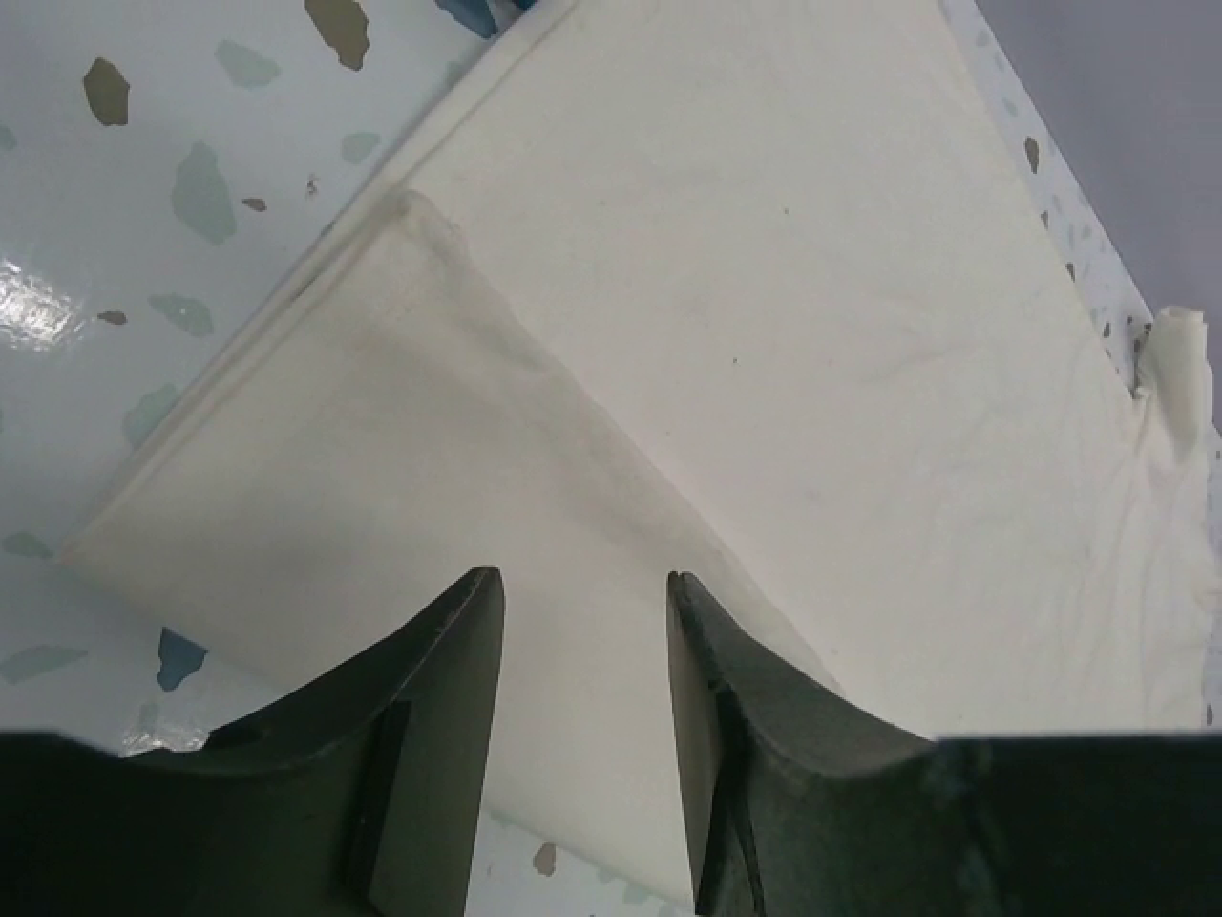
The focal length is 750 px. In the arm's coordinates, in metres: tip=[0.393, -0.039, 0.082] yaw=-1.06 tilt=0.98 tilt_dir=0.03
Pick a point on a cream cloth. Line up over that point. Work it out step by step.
Cream cloth: at (757, 339)
Going straight down, the gripper lands at: (439, 548)
Offset right in the picture ≈ 0.125 m
Offset up in the picture ≈ 0.071 m
Picture right, in the arm's axes = (cos(yaw), sin(yaw)) = (cos(-1.06), sin(-1.06)) = (0.489, -0.872)
Picture up, in the arm's axes = (-sin(yaw), cos(yaw)) = (0.872, 0.489)
Move = offset right · picture right + offset up · picture up = 0.125 · (0.489, -0.872) + 0.071 · (0.872, 0.489) = (0.123, -0.074) m
New position = tip + move = (0.393, -0.039) + (0.123, -0.074) = (0.516, -0.113) m
Length of the move = √(0.123² + (-0.074)²) = 0.144 m
Lined up already (within 0.02 m)? 0.144 ≥ 0.02, so no
